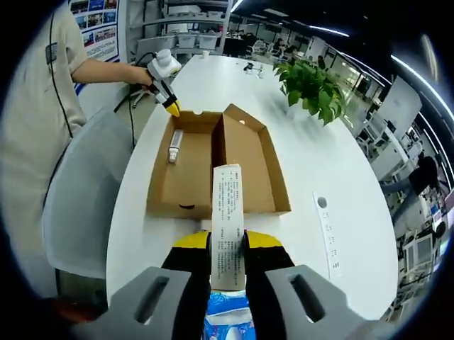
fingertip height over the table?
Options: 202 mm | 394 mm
202 mm
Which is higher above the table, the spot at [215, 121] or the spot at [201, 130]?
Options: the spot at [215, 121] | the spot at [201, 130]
the spot at [215, 121]
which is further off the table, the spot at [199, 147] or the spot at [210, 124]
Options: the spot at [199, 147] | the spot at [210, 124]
the spot at [210, 124]
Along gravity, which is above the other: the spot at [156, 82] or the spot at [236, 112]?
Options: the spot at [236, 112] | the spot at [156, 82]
the spot at [156, 82]
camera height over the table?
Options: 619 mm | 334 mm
334 mm
